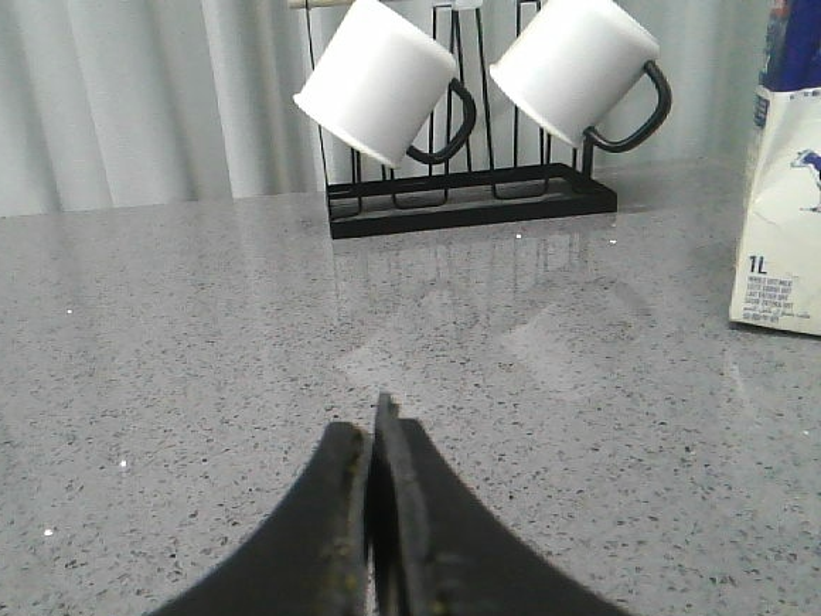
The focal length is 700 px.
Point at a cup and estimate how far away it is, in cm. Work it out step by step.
Pixel: (382, 74)
Edges: (326, 48), (464, 140)
Size in pixels = sqrt((464 - 326)^2 + (140 - 48)^2) = 166 px
True size: about 12.2 cm
Distance = focal length * true size / size in pixels = 700 * 12.2 / 166 = 51.4 cm
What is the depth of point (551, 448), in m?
0.272
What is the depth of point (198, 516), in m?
0.250
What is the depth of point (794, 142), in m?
0.306
